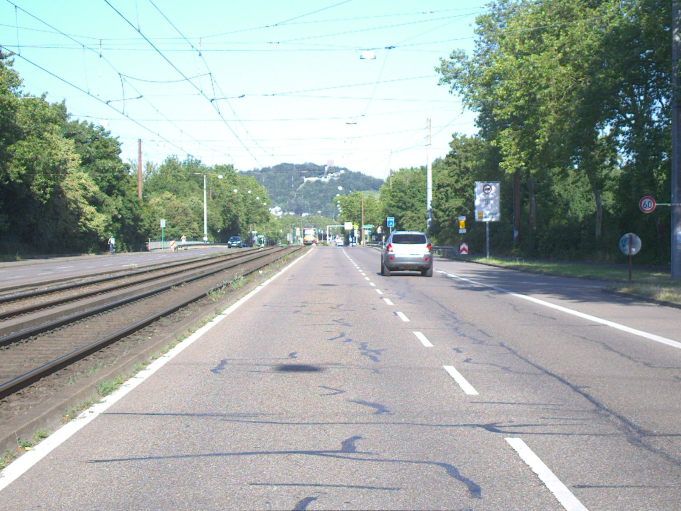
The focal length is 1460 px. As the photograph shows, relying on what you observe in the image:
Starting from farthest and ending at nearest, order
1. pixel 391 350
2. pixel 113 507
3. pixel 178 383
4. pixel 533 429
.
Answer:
pixel 391 350
pixel 178 383
pixel 533 429
pixel 113 507

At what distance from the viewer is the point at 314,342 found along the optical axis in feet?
66.2

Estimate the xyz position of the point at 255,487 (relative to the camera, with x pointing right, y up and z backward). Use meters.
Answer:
(-0.51, -1.39, -8.79)

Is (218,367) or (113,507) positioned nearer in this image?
(113,507)

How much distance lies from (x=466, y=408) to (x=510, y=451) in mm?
2518

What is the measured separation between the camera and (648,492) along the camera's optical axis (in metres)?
8.72

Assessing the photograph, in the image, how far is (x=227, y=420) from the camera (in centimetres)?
1183

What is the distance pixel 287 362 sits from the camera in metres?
17.1

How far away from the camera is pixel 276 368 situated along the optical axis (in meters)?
16.3

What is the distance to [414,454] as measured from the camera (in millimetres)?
10237

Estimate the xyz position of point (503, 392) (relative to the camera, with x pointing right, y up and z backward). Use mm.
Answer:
(1585, -1321, -14179)

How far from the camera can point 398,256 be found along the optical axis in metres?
56.2

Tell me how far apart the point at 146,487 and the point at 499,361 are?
362 inches

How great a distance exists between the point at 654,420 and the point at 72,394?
17.7 ft

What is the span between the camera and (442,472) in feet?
31.1

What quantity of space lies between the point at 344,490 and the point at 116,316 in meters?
20.5

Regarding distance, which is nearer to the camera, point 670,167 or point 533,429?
point 533,429

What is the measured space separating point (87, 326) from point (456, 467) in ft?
55.5

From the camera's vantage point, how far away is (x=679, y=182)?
66.5 m

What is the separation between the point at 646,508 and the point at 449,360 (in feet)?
30.9

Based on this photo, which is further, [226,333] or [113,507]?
[226,333]

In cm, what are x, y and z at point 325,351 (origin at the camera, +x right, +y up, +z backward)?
(-19, -122, -1860)

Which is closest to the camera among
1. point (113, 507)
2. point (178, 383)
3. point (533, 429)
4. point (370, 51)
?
point (113, 507)
